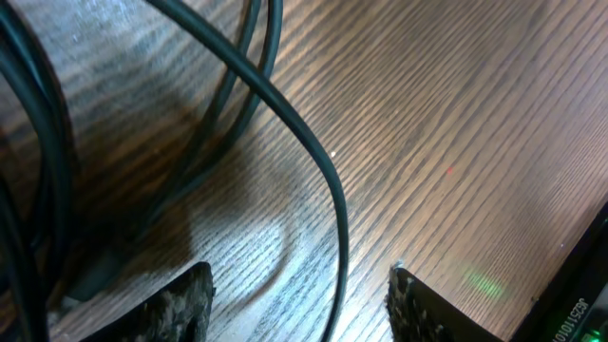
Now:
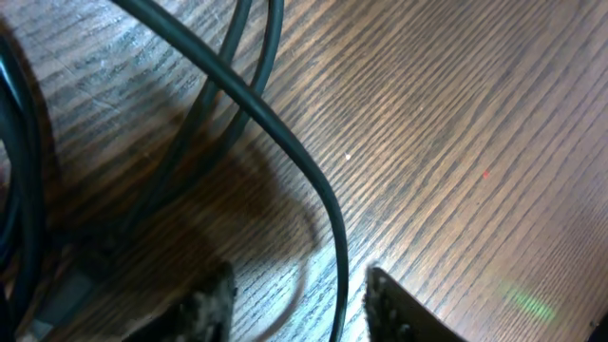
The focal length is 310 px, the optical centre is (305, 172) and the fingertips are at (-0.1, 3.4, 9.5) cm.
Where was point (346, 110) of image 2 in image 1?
[332, 113]
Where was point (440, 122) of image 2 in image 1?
[412, 124]
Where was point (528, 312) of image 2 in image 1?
[481, 289]
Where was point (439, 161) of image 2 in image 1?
[410, 159]
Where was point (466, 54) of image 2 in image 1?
[436, 65]
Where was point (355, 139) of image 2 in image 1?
[340, 138]
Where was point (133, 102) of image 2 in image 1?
[146, 103]
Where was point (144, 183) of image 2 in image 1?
[154, 176]
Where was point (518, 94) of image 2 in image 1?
[478, 100]
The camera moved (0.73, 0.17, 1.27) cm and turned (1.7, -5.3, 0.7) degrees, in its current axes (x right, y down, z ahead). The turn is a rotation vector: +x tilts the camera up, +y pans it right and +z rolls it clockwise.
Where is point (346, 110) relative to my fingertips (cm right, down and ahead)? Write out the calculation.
Match in image 1: (332, 113)
Lens distortion: small
Corrected for the turn = (332, 113) rotated by (-1.7, 5.3, -0.7) degrees = (360, 121)
Shift in x = 360 - 346 = 14 px
Pixels from centre = 360 - 305 = 55 px
Depth = (focal length * move right - pixels from centre * move ahead) / shift = (310 * 0.73 - 55 * 1.27) / 14 = (226.3 - 69.85) / 14 = 156.45 / 14 = 11.2 cm
Right of the camera = (x - centre x) * depth / focal length = (346 - 305) * 11.2 / 310 = 1.5 cm
Down from the camera = (y - centre y) * depth / focal length = (110 - 172) * 11.2 / 310 = -2.2 cm
From the fingertips = (right, down, depth) - fingertips = (1.5, -2.2, 11.2) - (-0.1, 3.4, 9.5) = (1.6, -5.6, 1.7) cm
Between the fingers? no
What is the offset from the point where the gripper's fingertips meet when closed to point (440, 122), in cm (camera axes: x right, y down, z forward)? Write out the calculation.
Match in image 1: (412, 124)
Lens distortion: small
Corrected for the turn = (412, 124) rotated by (-1.7, 5.3, -0.7) degrees = (444, 130)
Shift in y = 130 - 122 = 8 px, too small to triangulate
Depth ~ 12.3 cm
Right of the camera = (x - centre x) * depth / focal length = (440 - 305) * 12.3 / 310 = 5.4 cm
Down from the camera = (y - centre y) * depth / focal length = (122 - 172) * 12.3 / 310 = -2.0 cm
From the fingertips = (right, down, depth) - fingertips = (5.4, -2.0, 12.3) - (-0.1, 3.4, 9.5) = (5.5, -5.4, 2.8) cm
Between the fingers? no
